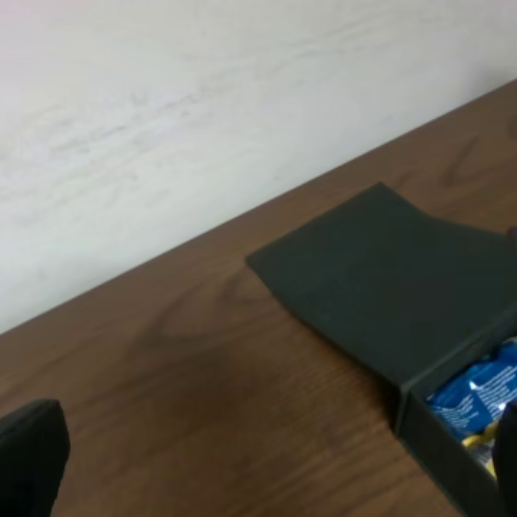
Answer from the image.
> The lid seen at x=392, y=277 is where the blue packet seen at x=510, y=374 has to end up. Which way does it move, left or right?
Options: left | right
left
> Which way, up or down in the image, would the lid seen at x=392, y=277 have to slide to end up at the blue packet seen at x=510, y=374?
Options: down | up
down
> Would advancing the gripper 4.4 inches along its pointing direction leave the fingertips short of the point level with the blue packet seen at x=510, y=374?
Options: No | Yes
Yes
